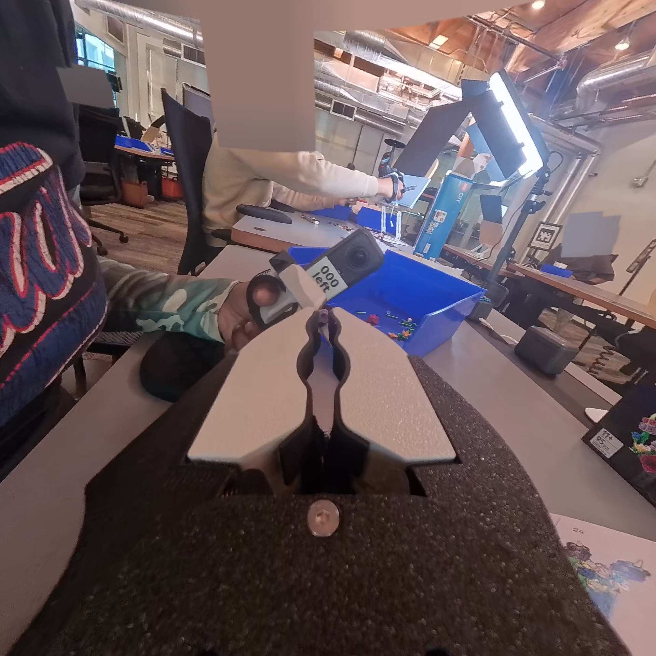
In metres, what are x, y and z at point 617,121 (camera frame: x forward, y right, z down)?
(4.062, 4.273, -3.043)

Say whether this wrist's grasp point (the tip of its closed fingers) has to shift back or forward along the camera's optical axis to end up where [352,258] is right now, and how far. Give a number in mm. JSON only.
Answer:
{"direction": "forward", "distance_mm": 133}

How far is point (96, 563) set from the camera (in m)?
0.05

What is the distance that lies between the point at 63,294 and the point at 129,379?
0.274ft

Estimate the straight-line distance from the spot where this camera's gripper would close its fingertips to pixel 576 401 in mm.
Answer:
491

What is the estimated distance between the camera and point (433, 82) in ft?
13.10

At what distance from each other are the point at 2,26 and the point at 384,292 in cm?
54.6

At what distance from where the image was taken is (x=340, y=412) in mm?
75

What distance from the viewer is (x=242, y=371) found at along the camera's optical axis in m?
0.09

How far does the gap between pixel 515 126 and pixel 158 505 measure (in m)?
1.04

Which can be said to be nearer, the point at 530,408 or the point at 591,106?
the point at 530,408

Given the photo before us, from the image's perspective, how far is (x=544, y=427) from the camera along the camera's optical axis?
13.52 inches

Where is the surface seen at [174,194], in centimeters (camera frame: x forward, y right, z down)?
(423.6, -236.4, -205.9)

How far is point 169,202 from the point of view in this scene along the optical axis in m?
4.35

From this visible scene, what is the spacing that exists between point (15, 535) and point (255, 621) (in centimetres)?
18.4

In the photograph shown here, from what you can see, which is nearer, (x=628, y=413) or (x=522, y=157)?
(x=628, y=413)

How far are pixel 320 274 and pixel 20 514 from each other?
260 mm

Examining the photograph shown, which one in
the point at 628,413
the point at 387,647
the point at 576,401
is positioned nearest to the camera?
the point at 387,647

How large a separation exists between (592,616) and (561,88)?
6126mm

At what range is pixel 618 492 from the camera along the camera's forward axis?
0.28 m

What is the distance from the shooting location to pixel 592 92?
3.37m

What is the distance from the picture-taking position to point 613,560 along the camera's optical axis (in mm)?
144

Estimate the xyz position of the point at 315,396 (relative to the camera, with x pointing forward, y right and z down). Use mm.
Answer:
(282, -12, 70)

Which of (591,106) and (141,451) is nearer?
(141,451)

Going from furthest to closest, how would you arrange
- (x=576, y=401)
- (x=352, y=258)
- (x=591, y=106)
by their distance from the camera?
(x=591, y=106)
(x=576, y=401)
(x=352, y=258)

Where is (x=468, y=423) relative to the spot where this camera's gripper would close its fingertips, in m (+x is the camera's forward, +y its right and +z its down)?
(-0.072, 0.039, 0.033)

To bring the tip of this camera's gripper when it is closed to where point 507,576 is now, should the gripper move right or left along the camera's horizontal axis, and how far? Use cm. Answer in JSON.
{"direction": "right", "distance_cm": 3.0}
